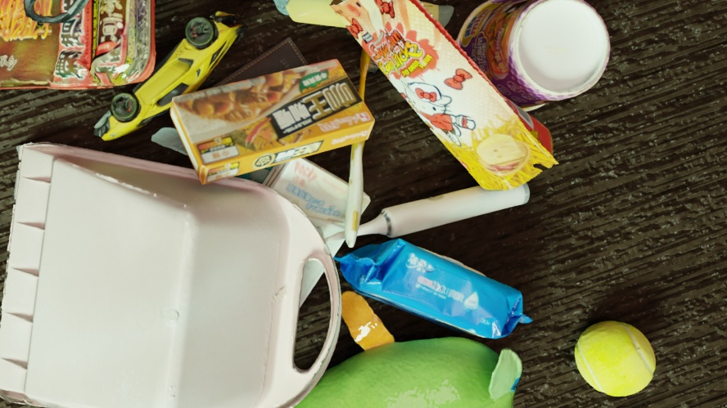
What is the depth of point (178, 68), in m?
0.614
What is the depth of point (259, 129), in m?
0.603
